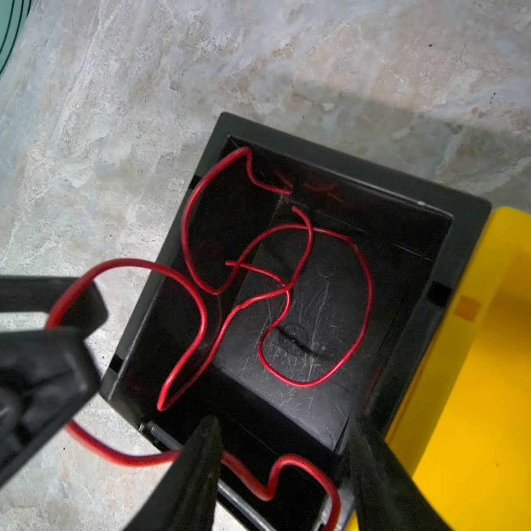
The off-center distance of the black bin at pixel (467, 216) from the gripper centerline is 6.5cm right.
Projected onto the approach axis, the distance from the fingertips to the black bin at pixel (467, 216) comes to 3.6cm.
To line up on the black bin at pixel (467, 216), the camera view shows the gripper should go up.
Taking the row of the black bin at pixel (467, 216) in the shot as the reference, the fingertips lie below it.
